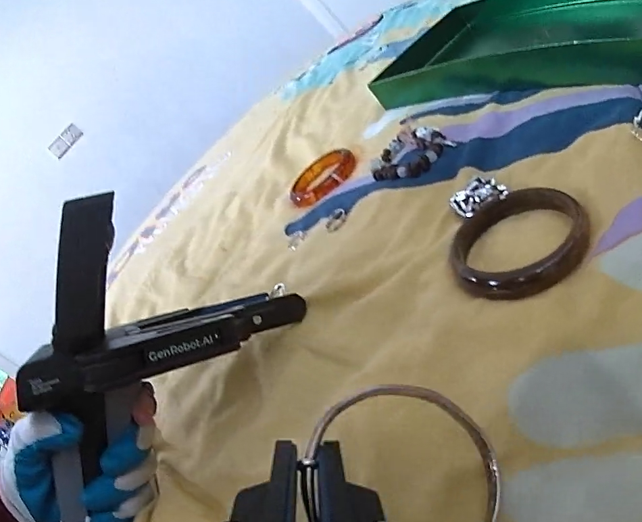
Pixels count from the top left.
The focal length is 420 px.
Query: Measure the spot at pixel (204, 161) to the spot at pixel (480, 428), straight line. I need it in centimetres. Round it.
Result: 103 centimetres
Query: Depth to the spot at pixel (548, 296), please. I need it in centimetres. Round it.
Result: 15 centimetres
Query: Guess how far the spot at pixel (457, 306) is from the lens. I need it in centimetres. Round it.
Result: 19 centimetres
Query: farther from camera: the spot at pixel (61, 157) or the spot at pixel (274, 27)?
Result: The spot at pixel (274, 27)
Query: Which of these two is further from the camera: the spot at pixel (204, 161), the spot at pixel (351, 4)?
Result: The spot at pixel (351, 4)
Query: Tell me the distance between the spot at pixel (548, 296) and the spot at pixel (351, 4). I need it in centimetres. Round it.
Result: 272 centimetres
